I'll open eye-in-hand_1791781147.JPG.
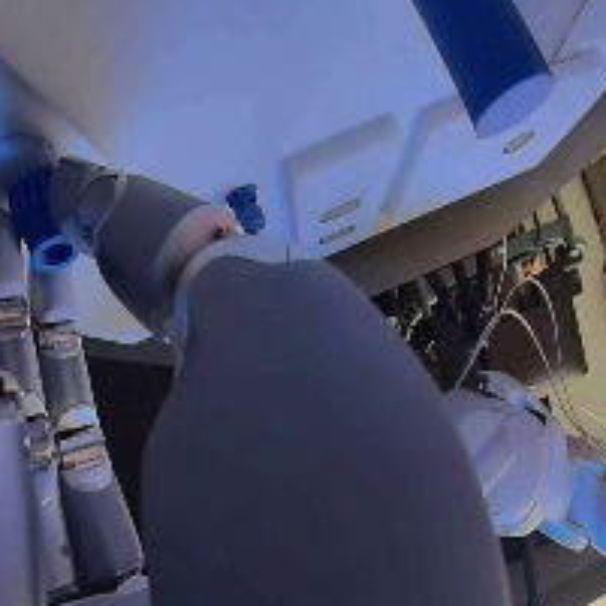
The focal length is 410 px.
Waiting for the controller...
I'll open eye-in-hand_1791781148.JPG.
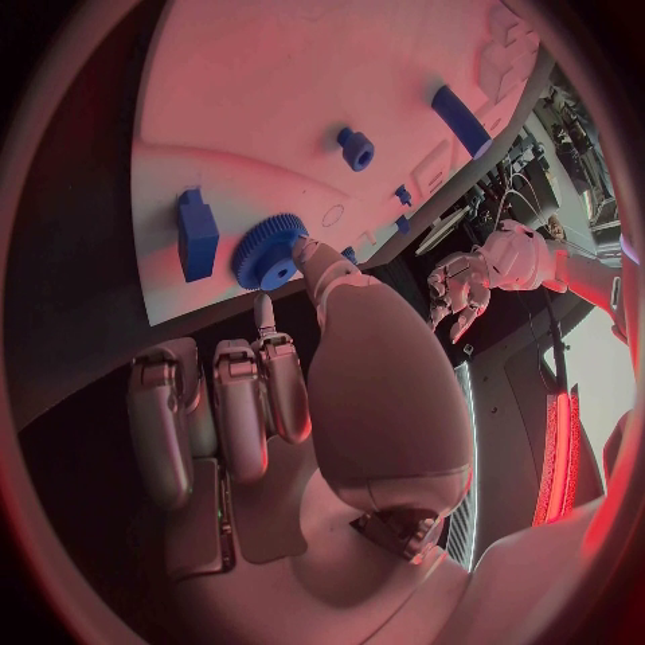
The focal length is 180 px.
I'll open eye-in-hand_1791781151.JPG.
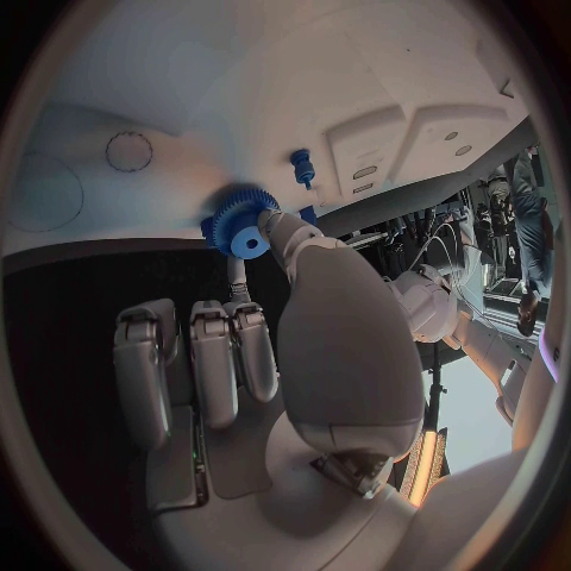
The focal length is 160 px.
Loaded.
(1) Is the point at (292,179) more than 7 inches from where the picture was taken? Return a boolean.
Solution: false
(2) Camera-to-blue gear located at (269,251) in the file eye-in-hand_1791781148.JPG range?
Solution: Measured from the camera, the blue gear located at (269,251) in the file eye-in-hand_1791781148.JPG is 4.6 inches away.
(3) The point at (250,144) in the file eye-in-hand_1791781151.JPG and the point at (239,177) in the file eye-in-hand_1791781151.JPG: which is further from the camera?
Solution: Between the point at (250,144) in the file eye-in-hand_1791781151.JPG and the point at (239,177) in the file eye-in-hand_1791781151.JPG, the more distant from the lens is the point at (239,177) in the file eye-in-hand_1791781151.JPG.
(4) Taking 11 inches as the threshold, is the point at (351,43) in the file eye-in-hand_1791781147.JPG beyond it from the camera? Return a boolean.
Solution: false
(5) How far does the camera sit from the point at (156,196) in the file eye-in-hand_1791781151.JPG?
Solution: The point at (156,196) in the file eye-in-hand_1791781151.JPG sits 3.2 inches from the camera.
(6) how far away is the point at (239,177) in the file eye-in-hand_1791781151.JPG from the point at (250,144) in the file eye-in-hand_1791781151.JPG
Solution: As the crow flies, the point at (250,144) in the file eye-in-hand_1791781151.JPG to the point at (239,177) in the file eye-in-hand_1791781151.JPG is 1.1 inches.
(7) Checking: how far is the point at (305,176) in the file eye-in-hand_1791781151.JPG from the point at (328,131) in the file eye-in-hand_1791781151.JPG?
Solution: A string stretched from the point at (305,176) in the file eye-in-hand_1791781151.JPG to the point at (328,131) in the file eye-in-hand_1791781151.JPG would measure 1.1 inches.
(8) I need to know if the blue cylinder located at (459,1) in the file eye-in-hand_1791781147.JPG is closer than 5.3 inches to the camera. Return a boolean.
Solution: true
